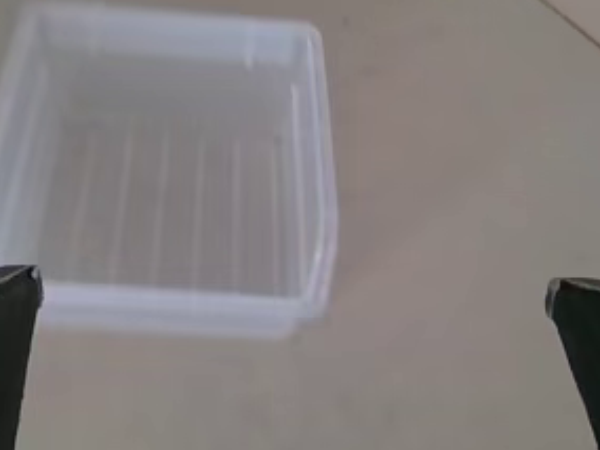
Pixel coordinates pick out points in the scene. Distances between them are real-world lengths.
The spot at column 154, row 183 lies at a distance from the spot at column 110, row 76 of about 4 cm.
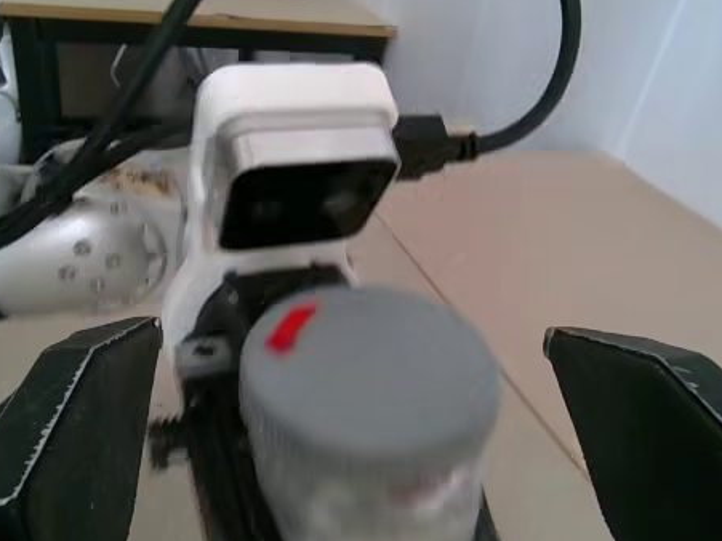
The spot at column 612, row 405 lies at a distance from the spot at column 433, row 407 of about 3 cm.
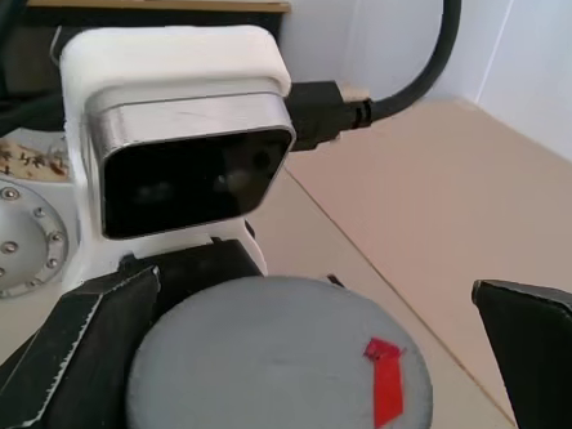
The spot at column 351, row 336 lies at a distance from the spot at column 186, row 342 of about 3 cm.
